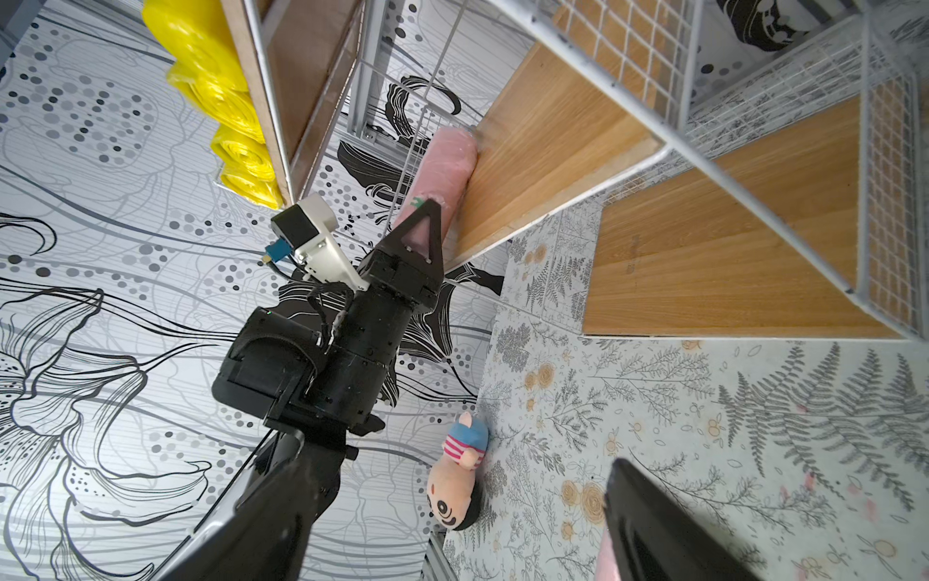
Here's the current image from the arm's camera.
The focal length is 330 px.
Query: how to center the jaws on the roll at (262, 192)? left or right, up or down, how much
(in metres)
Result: left: 0.185, up: 0.029
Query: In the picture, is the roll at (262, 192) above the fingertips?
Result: yes
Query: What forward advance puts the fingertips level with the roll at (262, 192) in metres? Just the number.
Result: 0.243
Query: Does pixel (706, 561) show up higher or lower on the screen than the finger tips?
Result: lower
